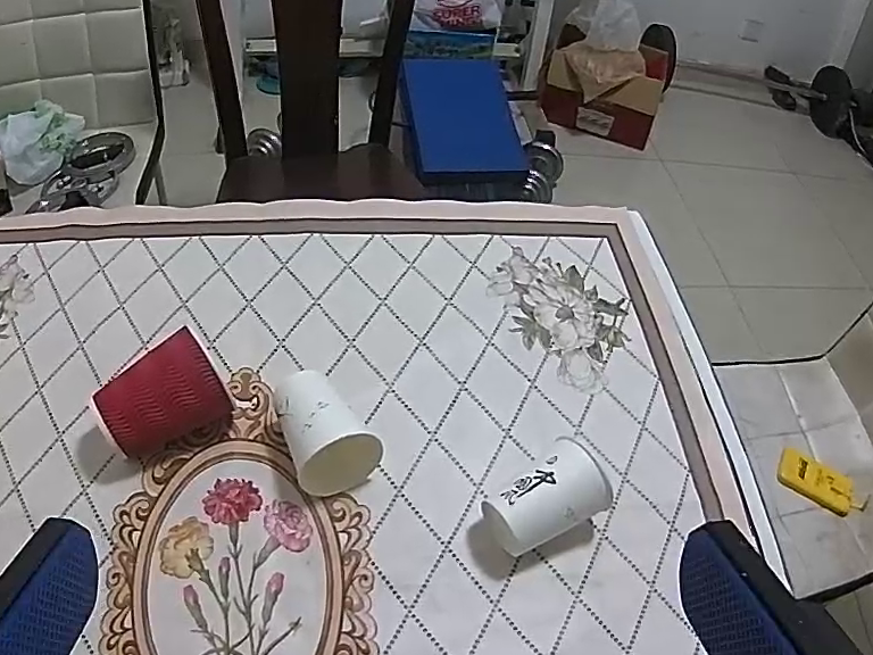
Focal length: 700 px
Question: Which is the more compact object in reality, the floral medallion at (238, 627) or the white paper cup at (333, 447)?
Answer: The white paper cup

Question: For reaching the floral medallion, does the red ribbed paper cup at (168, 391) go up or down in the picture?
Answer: Down

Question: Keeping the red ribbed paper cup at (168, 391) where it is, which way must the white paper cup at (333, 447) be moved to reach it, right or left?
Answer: Left

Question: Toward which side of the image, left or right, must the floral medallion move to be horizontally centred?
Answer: Right

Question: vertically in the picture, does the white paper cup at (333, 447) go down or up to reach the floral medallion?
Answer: Down

